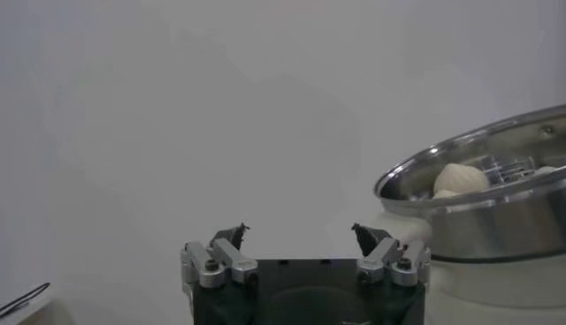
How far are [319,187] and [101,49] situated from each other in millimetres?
520

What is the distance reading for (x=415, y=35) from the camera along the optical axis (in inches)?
25.74

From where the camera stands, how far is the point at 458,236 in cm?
28.4

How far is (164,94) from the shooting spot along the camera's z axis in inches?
22.95

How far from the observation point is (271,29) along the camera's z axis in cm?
61.1

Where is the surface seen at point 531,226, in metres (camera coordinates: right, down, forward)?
(0.213, 0.054, 0.249)

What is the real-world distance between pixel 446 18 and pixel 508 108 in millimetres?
260

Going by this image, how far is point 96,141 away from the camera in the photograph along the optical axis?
56.7cm

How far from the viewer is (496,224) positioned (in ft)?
0.857

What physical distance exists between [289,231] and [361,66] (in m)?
0.400

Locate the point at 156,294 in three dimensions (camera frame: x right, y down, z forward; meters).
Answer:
(-0.271, 0.276, 0.610)

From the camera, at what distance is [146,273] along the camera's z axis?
1.982 ft

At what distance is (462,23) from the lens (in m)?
0.663

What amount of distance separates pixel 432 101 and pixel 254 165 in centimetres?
43.4

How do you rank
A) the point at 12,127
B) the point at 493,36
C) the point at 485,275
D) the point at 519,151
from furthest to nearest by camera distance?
the point at 493,36
the point at 12,127
the point at 519,151
the point at 485,275

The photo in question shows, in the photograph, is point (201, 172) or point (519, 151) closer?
point (519, 151)

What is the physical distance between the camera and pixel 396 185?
452 mm

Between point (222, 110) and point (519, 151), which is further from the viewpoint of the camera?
point (222, 110)

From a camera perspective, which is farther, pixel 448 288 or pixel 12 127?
pixel 12 127

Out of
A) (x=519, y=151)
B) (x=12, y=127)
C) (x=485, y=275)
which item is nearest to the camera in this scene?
(x=485, y=275)

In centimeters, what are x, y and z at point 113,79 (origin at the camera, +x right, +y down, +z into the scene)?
(-33.3, -16.3, 56.3)

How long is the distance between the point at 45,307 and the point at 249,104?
579 mm

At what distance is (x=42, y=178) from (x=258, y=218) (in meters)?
0.429
